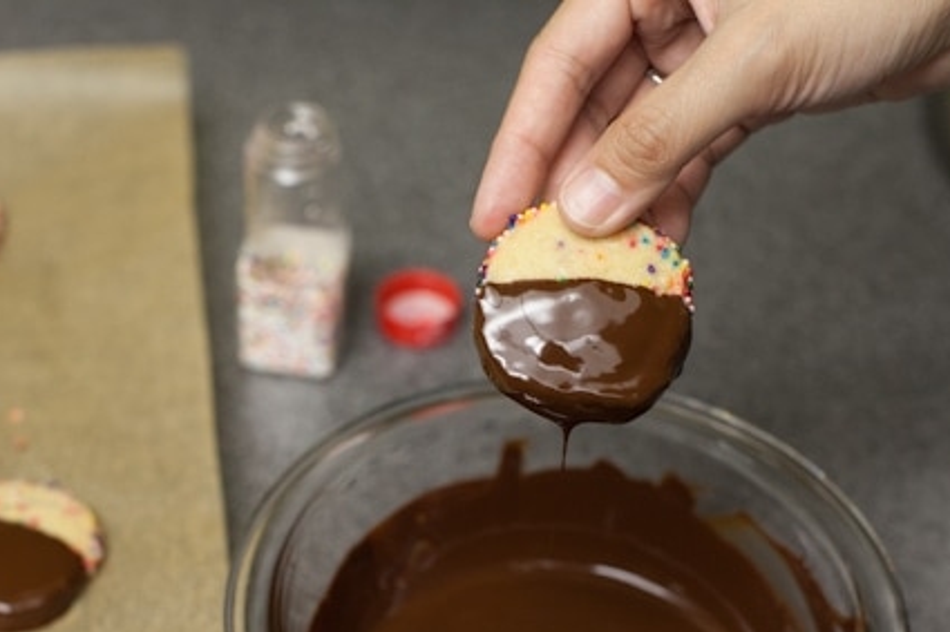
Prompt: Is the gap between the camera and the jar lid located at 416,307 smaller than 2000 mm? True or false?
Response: true

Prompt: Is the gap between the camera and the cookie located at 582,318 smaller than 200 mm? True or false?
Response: false

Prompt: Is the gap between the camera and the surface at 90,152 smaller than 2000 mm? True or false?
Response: true

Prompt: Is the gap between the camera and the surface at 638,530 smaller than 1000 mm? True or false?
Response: true

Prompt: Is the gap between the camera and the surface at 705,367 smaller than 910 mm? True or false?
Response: true

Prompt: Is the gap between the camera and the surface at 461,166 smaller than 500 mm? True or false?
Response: false

